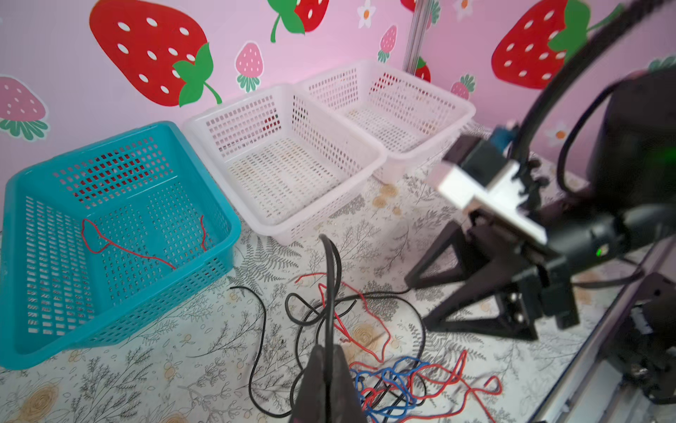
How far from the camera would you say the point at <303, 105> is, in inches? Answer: I'd estimate 21.3 in.
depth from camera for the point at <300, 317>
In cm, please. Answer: 35.9 cm or so.
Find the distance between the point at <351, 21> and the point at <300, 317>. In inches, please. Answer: I'd say 27.2 in.
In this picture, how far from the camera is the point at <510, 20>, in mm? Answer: Maybe 560 mm.
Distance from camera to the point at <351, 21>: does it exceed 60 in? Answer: no
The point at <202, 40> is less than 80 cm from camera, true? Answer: yes
